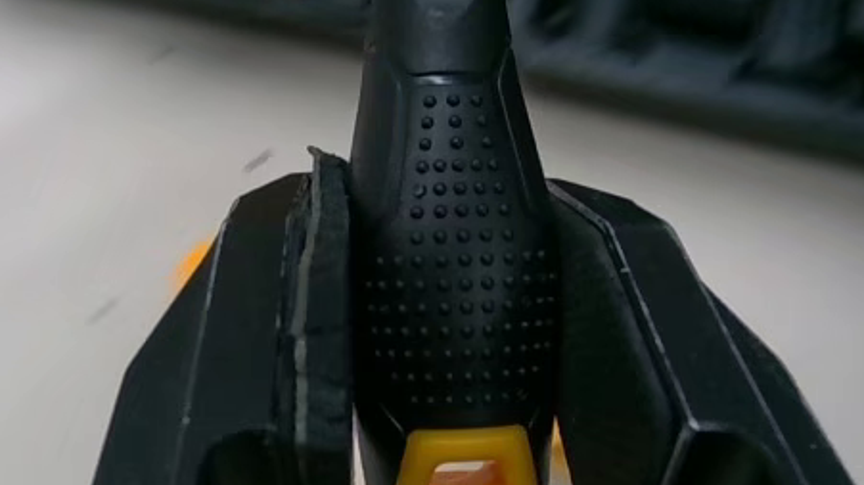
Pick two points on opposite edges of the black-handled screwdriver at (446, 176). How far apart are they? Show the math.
Actual size ≈ 2.1 cm
Endpoints: (351, 178), (543, 174)
Size in the image = √((543 − 351)² + (178 − 174)²) = 192 px
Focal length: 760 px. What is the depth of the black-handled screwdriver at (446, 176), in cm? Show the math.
Depth = focal length × actual size ÷ size in the image = 760 × 2.1 ÷ 192 = 8.3 cm
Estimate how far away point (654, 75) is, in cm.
20.3
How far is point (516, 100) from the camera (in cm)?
8.5
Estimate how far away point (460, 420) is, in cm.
7.8
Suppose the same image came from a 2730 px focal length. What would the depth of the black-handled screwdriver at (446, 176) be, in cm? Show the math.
Depth = focal length × actual size ÷ size in the image = 2730 × 2.1 ÷ 192 = 29.9 cm
